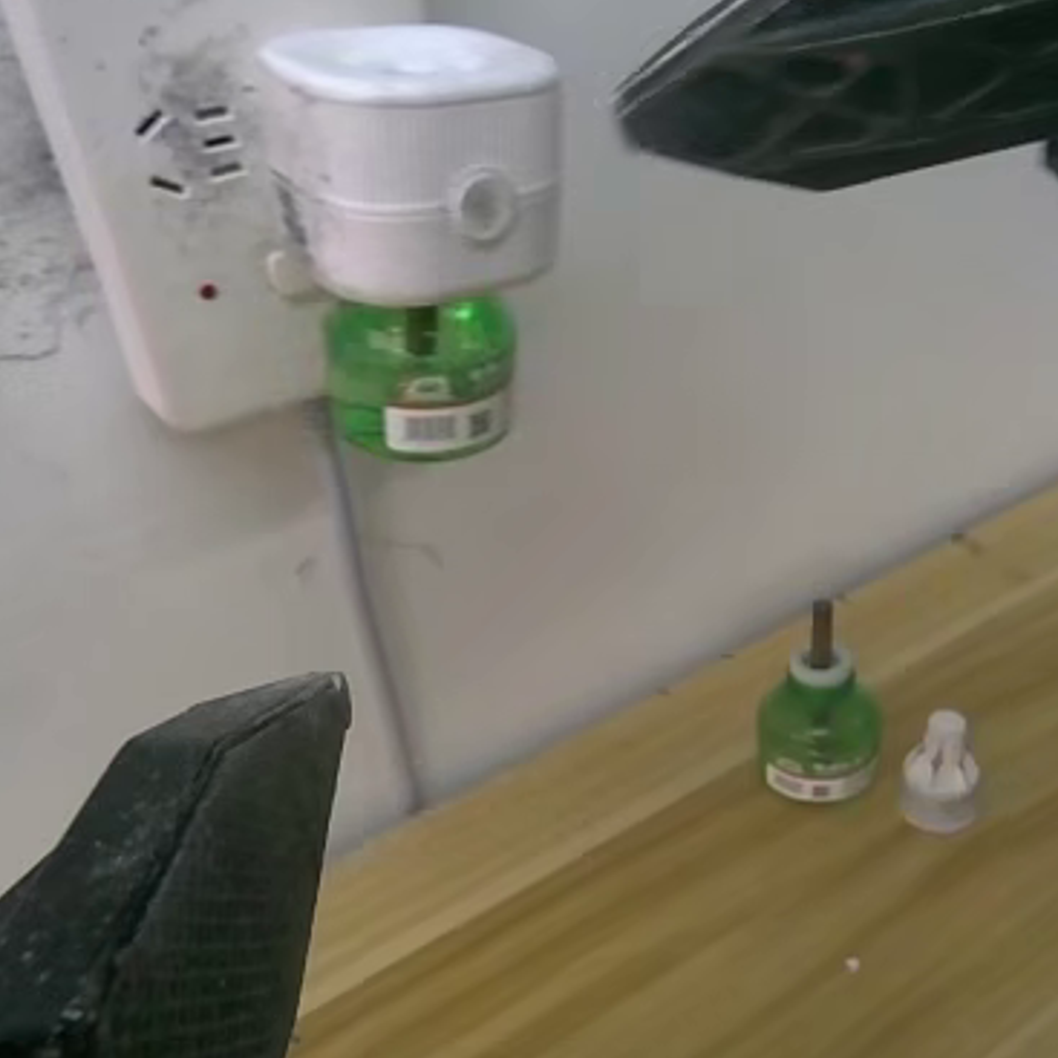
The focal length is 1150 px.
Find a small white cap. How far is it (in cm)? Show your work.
Pixel: (938, 771)
Opposite edges: (941, 713), (941, 834)
Size in pixels = 834 - 713 = 121 px
Physical size: about 4.2 cm
Depth = focal length * physical size / size in pixels = 1150 * 4.2 / 121 = 39.9 cm
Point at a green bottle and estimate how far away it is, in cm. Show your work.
Pixel: (823, 719)
Opposite edges: (765, 703), (874, 703)
Size in pixels = 874 - 765 = 109 px
Physical size: about 4.0 cm
Depth = focal length * physical size / size in pixels = 1150 * 4.0 / 109 = 42.2 cm
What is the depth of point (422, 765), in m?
0.452
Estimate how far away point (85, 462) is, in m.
0.306
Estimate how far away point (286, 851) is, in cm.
8.4
